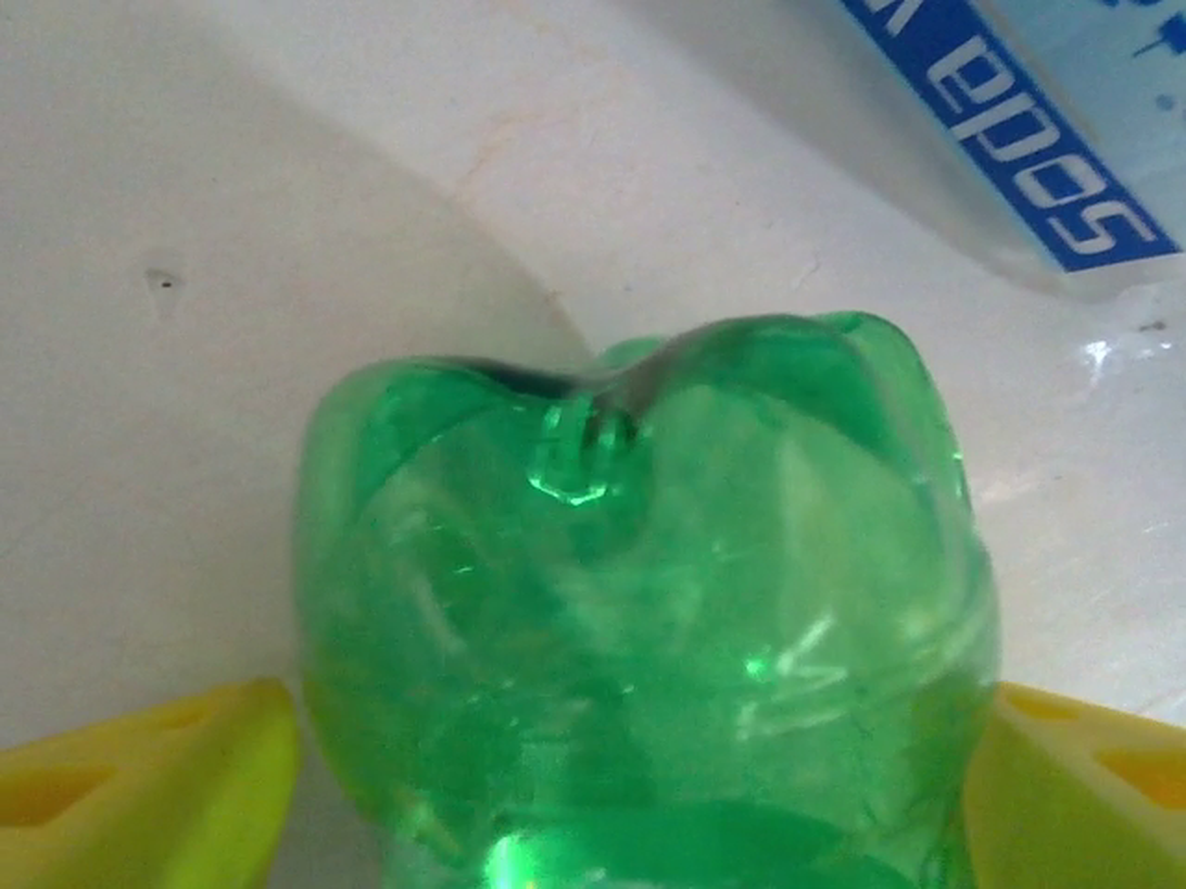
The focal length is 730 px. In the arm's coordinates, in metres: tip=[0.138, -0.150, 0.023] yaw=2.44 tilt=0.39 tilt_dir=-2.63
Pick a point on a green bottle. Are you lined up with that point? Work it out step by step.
Green bottle: pixel (649, 615)
Going straight down, the gripper lands at: (606, 714)
Offset right in the image ≈ 0.001 m
Offset up in the image ≈ 0.020 m
Image right, in the arm's axes = (cos(yaw), sin(yaw)) = (cos(2.44), sin(2.44)) = (-0.764, 0.645)
Image up, in the arm's axes = (-sin(yaw), cos(yaw)) = (-0.645, -0.764)
Move = offset right * image right + offset up * image up = 0.001 * (-0.764, 0.645) + 0.020 * (-0.645, -0.764) = (-0.014, -0.015) m
Target = tip + move = (0.138, -0.150) + (-0.014, -0.015) = (0.124, -0.165) m
Distance to move = sqrt((-0.014)^2 + (-0.015)^2) = 0.021 m
Lined up (within 0.02 m)? 0.021 >= 0.02, so no
